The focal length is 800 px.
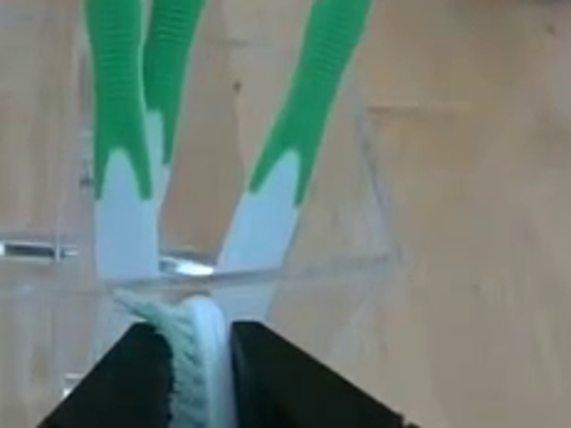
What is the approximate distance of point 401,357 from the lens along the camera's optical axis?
23.1 centimetres

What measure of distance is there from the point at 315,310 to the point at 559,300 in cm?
7.7

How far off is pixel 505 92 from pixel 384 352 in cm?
12.5

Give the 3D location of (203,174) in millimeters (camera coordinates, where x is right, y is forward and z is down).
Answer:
(-26, 251, -12)

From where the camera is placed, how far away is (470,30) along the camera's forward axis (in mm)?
327

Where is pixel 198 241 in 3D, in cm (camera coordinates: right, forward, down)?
(-2.6, 23.6, 0.8)

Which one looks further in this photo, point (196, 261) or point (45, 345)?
point (196, 261)

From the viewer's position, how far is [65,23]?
10.77 inches

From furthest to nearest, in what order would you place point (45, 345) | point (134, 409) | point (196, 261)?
1. point (196, 261)
2. point (45, 345)
3. point (134, 409)

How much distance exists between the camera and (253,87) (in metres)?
0.279

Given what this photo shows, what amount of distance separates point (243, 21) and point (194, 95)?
4.5cm

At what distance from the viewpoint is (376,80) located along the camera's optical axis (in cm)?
29.6

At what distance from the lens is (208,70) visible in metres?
0.279

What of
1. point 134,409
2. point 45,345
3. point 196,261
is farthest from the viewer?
point 196,261

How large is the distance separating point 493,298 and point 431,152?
0.056 meters

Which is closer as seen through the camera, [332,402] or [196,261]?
[332,402]

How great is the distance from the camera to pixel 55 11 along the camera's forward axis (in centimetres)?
27.7

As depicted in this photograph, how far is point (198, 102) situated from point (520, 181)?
0.358ft

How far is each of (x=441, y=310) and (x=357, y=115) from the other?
0.075 metres

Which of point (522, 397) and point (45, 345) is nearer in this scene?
point (45, 345)

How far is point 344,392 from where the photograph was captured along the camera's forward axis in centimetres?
8.4

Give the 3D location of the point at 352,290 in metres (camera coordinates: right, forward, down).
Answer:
(0.018, 0.237, 0.022)

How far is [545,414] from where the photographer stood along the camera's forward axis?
233 millimetres
